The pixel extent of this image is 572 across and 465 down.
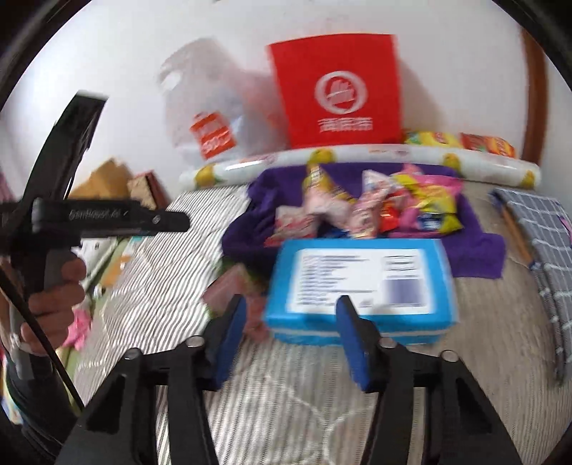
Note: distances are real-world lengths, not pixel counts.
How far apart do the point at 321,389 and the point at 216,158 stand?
0.451 m

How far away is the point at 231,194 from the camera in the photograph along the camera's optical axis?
0.435 meters

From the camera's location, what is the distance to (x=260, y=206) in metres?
0.332

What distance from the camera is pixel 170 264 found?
322 mm

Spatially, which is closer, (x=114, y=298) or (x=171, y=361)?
(x=171, y=361)

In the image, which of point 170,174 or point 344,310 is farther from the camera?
point 170,174

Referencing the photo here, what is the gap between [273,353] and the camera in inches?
7.71

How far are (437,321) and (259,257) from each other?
7.58 inches

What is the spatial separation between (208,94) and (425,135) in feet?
1.489

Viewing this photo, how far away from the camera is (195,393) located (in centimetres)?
5.2

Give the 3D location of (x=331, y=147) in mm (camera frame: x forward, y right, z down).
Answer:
(365, 73, -172)

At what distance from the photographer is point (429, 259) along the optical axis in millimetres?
165

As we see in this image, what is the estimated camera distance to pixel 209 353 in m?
0.073

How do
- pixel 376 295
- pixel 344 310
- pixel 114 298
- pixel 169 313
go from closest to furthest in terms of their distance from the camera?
pixel 344 310 → pixel 376 295 → pixel 169 313 → pixel 114 298

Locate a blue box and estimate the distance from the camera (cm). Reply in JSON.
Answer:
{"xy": [361, 283], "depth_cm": 16.7}

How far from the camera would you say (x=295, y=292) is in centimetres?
17.5

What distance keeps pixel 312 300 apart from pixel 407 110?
1.675 ft

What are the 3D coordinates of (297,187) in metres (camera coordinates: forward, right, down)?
(0.378, 0.013, -0.097)
